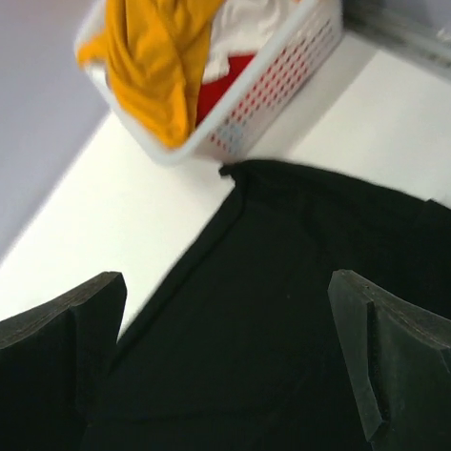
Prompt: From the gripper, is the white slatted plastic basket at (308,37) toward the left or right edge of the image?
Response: right

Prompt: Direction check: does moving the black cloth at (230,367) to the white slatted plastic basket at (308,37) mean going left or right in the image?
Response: right

